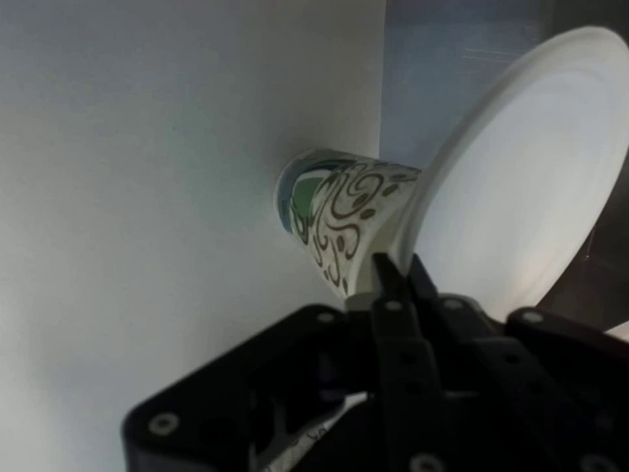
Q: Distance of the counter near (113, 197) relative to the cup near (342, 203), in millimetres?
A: Around 124 mm
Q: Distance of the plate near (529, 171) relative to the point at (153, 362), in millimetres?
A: Around 242 mm
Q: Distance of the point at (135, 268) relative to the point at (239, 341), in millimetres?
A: Around 94 mm
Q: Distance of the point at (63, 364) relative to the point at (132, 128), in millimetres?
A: Around 142 mm
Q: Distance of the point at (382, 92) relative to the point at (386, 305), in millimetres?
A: Around 206 mm
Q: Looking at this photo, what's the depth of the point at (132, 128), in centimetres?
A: Around 24.1 cm
